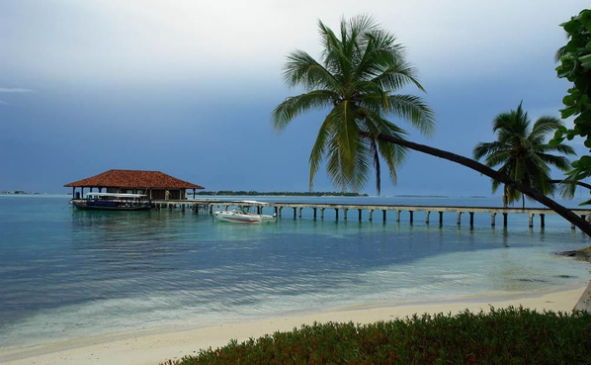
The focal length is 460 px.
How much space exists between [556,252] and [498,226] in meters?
31.1

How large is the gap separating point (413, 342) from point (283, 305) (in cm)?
954

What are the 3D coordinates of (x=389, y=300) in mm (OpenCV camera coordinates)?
(2883, 3591, 14059)

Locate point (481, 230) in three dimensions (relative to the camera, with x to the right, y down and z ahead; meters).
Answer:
(18.57, 4.82, 45.88)

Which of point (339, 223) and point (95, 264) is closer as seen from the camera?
point (95, 264)

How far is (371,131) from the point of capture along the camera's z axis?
10.5m

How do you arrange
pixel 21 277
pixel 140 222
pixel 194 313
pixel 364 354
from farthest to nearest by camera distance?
pixel 140 222, pixel 21 277, pixel 194 313, pixel 364 354

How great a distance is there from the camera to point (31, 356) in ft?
29.1

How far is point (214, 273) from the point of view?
784 inches

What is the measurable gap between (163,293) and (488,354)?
13.2 metres

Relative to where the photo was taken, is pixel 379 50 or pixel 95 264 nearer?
pixel 379 50

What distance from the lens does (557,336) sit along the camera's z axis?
439cm

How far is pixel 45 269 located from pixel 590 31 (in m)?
23.3

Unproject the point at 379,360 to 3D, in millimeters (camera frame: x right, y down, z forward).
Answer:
(720, 1533, 3969)

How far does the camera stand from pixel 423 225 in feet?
185

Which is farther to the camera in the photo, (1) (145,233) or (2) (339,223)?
(2) (339,223)

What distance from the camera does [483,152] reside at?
108 feet

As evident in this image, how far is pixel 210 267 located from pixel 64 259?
28.2ft

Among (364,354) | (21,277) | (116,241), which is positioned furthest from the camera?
(116,241)

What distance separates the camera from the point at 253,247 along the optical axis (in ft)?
100

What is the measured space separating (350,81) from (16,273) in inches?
684

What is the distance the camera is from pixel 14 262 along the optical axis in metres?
23.4

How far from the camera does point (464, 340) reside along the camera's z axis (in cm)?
453
